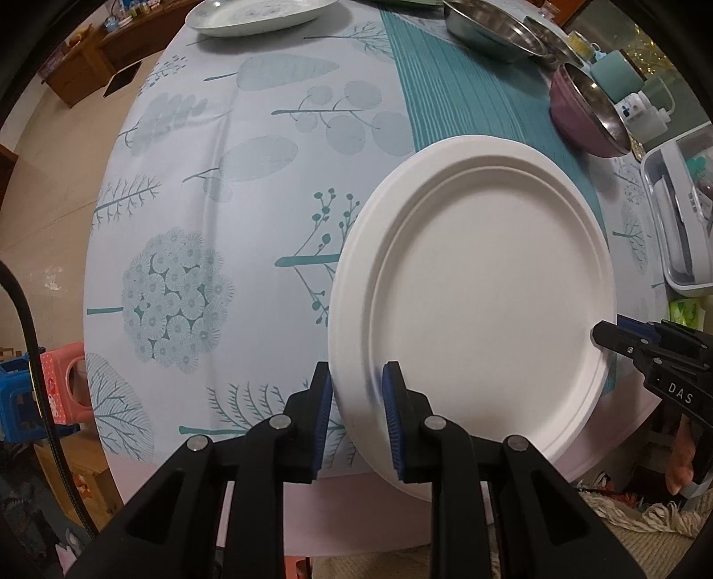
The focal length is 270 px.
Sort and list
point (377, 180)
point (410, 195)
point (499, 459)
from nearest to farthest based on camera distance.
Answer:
point (499, 459), point (410, 195), point (377, 180)

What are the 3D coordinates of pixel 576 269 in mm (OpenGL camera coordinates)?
(156, 23, -147)

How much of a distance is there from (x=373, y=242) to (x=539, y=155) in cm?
12.5

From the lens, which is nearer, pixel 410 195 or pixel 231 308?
pixel 410 195

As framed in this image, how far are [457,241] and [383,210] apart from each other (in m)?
0.046

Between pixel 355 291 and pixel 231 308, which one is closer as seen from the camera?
pixel 355 291

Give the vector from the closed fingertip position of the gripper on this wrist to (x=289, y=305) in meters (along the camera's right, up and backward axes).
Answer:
(-0.036, 0.033, -0.019)

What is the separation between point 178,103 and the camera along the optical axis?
0.480 feet

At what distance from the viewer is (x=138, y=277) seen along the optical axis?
0.137 metres

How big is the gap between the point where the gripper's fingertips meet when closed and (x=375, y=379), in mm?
15

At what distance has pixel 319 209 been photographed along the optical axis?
15.5 centimetres

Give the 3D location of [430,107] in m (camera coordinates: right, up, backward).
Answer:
(0.060, 0.156, -0.172)

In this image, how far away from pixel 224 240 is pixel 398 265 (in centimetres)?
10.1

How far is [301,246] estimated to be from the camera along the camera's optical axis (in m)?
0.152

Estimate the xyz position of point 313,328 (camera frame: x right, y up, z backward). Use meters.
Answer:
(-0.023, -0.014, -0.150)

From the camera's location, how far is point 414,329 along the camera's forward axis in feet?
0.429

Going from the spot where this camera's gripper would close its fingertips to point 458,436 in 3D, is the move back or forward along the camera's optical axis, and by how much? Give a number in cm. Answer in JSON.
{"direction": "back", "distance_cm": 6.2}

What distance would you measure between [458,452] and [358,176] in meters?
0.156

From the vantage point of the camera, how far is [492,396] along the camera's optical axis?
14.0cm

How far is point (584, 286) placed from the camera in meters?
0.149

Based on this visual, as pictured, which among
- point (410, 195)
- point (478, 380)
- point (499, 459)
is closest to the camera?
point (499, 459)

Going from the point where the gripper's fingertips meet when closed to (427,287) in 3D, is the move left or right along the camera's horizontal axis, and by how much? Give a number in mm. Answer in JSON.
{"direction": "right", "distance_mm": 36}

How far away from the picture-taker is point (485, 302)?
0.449 ft

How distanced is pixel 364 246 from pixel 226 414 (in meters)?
0.123

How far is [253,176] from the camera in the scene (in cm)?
15.1
